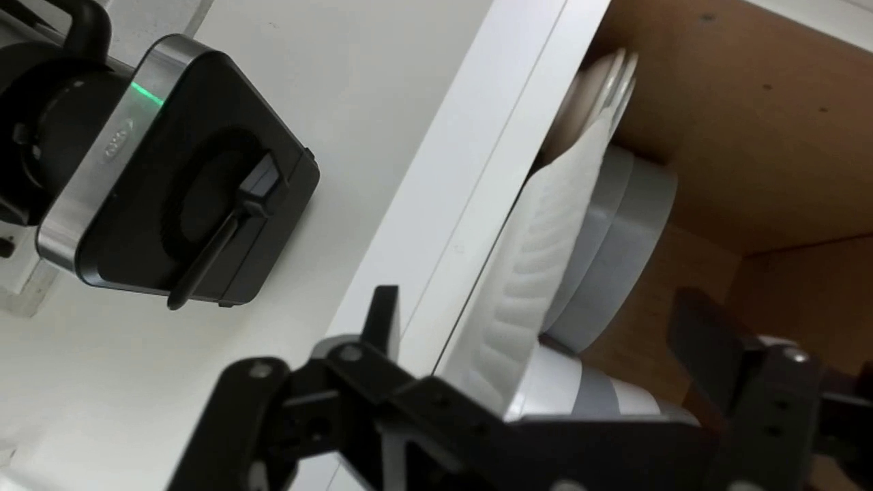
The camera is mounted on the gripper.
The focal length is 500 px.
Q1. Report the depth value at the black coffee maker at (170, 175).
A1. About 32.7 cm

